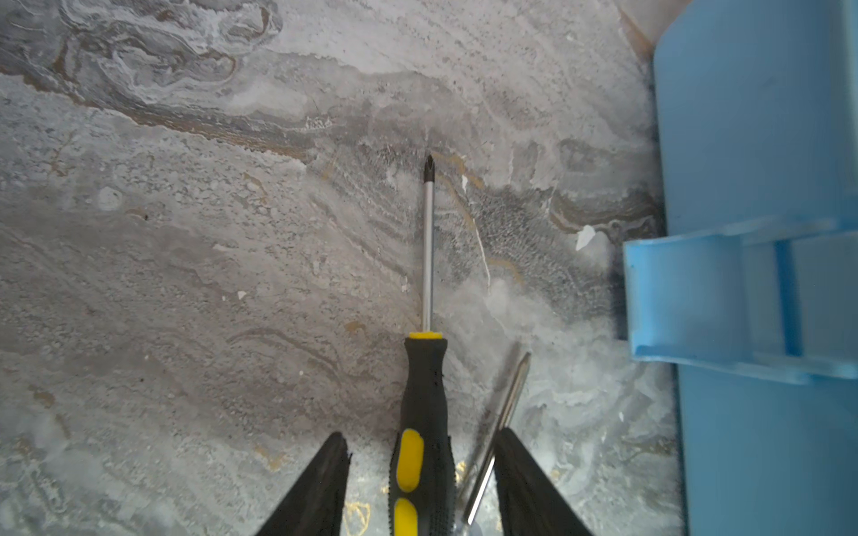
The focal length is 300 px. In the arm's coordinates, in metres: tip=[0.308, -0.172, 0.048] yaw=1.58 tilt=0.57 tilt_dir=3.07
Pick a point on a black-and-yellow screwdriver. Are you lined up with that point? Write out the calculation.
Black-and-yellow screwdriver: at (425, 394)
Going straight down, the gripper lands at: (414, 426)
Offset right in the image ≈ 0.004 m
Offset up in the image ≈ 0.010 m
Image right, in the arm's axes = (cos(yaw), sin(yaw)) = (cos(1.58), sin(1.58)) = (-0.009, 1.000)
Image up, in the arm's axes = (-sin(yaw), cos(yaw)) = (-1.000, -0.009)
Move = offset right · image right + offset up · image up = 0.004 · (-0.009, 1.000) + 0.010 · (-1.000, -0.009) = (-0.010, 0.004) m
New position = tip + move = (0.308, -0.172) + (-0.010, 0.004) = (0.298, -0.168) m
Distance to move = √((-0.010)² + 0.004²) = 0.011 m
Lined up (within 0.02 m)? 0.011 < 0.02, so yes
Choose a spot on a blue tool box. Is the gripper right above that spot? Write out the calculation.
Blue tool box: at (761, 116)
Going straight down, the gripper lands at: (414, 426)
Offset right in the image ≈ 0.111 m
Offset up in the image ≈ 0.099 m
Image right, in the arm's axes = (cos(yaw), sin(yaw)) = (cos(1.58), sin(1.58)) = (-0.009, 1.000)
Image up, in the arm's axes = (-sin(yaw), cos(yaw)) = (-1.000, -0.009)
Move = offset right · image right + offset up · image up = 0.111 · (-0.009, 1.000) + 0.099 · (-1.000, -0.009) = (-0.100, 0.110) m
New position = tip + move = (0.308, -0.172) + (-0.100, 0.110) = (0.208, -0.062) m
Distance to move = √((-0.100)² + 0.110²) = 0.149 m
Lined up (within 0.02 m)? 0.149 ≥ 0.02, so no
